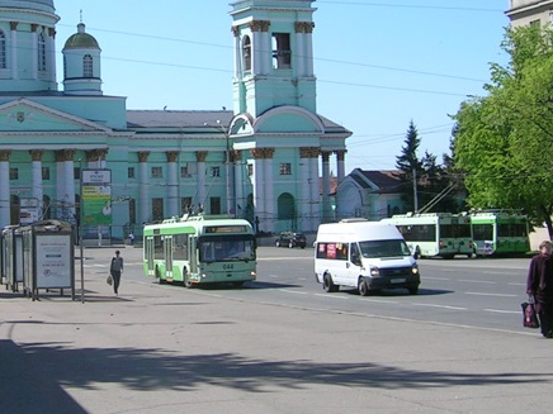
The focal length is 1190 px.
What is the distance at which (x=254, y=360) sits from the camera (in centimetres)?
1741

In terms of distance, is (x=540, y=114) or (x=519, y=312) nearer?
(x=519, y=312)

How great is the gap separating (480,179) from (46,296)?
37.1m

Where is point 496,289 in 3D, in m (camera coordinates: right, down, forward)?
(6.63, 2.49, 36.88)

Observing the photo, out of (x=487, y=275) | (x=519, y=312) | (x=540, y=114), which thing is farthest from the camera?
(x=540, y=114)

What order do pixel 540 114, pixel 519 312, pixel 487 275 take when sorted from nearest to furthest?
1. pixel 519 312
2. pixel 487 275
3. pixel 540 114

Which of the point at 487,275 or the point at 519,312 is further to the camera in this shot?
the point at 487,275

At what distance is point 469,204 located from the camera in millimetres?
73988

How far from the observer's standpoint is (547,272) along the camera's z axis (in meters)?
19.0

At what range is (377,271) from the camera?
1380 inches

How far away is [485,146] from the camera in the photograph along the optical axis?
70.5 metres

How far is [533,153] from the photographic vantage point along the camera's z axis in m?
66.7

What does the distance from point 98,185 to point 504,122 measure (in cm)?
2434

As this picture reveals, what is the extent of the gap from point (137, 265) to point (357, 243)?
34.1m

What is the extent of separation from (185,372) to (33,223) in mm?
22806

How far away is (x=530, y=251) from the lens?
72.7 meters

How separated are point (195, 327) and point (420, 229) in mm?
44287

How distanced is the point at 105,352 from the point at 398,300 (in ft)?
47.9

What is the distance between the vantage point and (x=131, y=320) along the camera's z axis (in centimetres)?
2702

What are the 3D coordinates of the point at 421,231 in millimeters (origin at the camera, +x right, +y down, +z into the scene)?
(8085, 1338, 67756)

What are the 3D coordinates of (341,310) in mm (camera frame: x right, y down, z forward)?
(1545, 2490, 28805)

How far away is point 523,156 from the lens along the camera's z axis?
6694 cm
